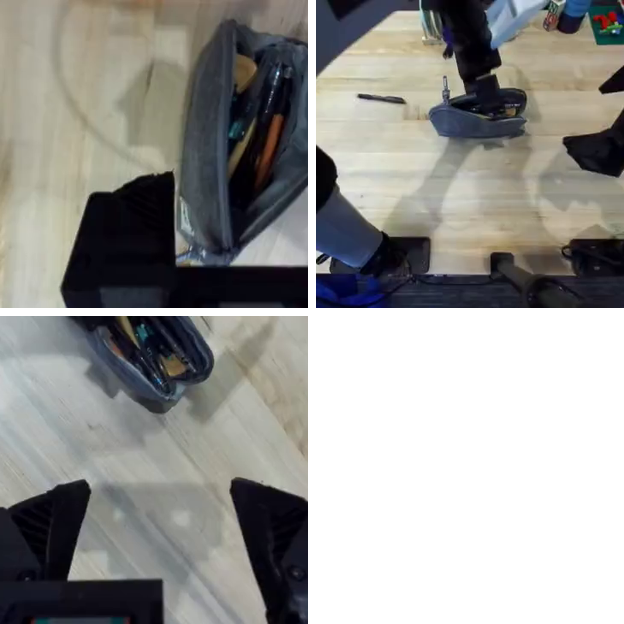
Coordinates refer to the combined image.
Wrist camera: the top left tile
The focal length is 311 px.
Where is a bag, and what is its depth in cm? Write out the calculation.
Position in the image: (209, 154)
Endpoints: (246, 245), (264, 33)
Size in pixels = sqrt((264 - 246)^2 + (245 - 33)^2) = 213 px
Actual size: about 18.4 cm
Depth = focal length * actual size / size in pixels = 311 * 18.4 / 213 = 26.9 cm
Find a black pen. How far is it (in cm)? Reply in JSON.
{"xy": [270, 94], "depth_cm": 27.8}
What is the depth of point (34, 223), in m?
0.373
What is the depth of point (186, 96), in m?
0.320
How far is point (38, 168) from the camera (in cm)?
35.1
